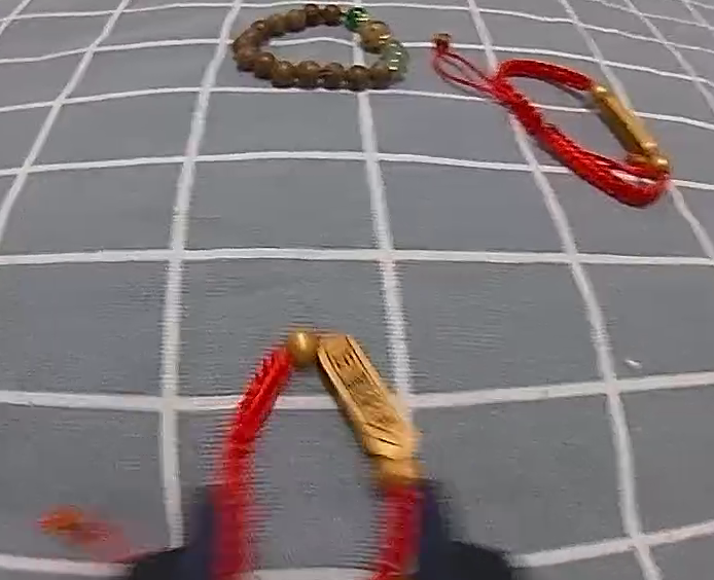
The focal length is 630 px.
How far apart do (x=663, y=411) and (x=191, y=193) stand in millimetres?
131

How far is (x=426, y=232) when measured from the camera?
16.1 cm

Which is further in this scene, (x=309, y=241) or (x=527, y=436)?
(x=309, y=241)

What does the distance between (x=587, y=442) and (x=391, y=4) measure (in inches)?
7.86

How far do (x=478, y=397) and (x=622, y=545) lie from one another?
4.5cm

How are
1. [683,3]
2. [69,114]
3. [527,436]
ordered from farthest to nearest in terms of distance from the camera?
[683,3]
[69,114]
[527,436]

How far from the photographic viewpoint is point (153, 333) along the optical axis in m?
0.135

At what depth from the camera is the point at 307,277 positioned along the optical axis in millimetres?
148

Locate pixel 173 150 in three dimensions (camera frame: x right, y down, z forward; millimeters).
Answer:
(-52, -41, 173)

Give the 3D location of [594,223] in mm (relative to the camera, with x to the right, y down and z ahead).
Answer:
(67, -20, 171)

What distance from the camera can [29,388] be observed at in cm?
12.4

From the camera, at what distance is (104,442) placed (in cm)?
11.9

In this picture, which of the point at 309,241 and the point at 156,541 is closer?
the point at 156,541

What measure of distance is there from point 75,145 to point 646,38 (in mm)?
254

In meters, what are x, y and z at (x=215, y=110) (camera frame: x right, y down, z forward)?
(-0.043, -0.056, 0.188)

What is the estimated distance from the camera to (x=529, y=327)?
0.480ft

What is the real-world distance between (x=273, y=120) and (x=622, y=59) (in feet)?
0.523

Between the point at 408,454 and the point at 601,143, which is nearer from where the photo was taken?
the point at 408,454

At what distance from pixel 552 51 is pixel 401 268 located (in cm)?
14.3

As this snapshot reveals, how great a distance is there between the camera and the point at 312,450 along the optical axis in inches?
4.84

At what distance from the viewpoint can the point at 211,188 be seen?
16.4cm

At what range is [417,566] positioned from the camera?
0.101 meters

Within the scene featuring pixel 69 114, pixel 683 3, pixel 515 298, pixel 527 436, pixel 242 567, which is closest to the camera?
pixel 242 567
